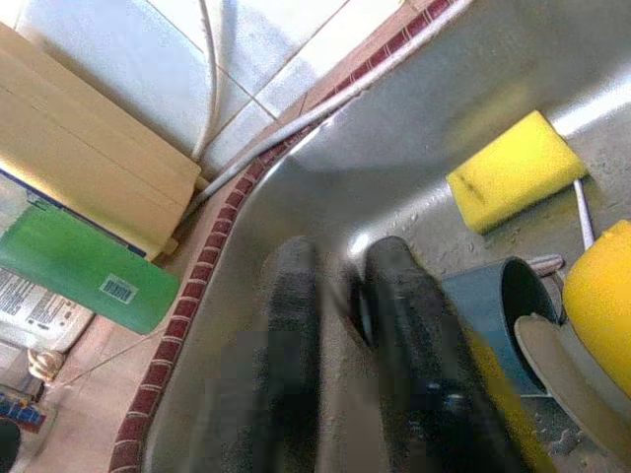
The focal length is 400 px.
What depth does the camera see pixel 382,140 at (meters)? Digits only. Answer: 0.362
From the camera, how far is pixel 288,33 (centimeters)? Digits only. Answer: 39.6
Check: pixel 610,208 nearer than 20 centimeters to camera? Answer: no
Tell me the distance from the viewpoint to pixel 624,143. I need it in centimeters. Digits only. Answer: 28.6
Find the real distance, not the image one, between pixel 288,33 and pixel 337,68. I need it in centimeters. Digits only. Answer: 6.0
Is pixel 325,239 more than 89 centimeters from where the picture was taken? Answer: no
